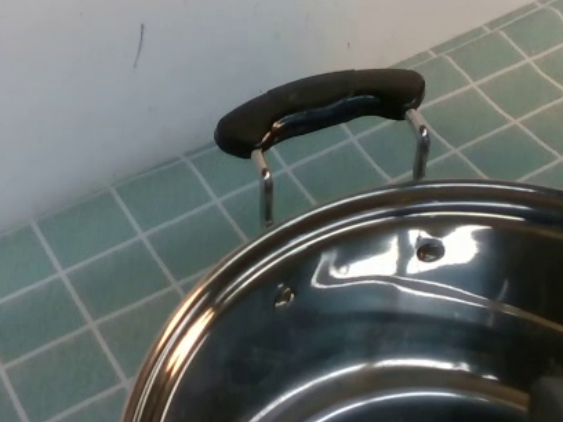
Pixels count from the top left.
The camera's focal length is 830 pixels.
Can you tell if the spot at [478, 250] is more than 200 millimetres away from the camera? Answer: yes
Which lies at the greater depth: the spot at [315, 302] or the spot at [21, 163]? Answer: the spot at [21, 163]
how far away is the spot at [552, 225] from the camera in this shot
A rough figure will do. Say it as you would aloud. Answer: three hundred nineteen millimetres
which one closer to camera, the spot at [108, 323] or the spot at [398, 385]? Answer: the spot at [398, 385]
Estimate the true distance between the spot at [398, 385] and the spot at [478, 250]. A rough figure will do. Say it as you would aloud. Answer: seventy-five millimetres
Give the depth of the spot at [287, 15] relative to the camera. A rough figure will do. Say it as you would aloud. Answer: five hundred twenty-nine millimetres
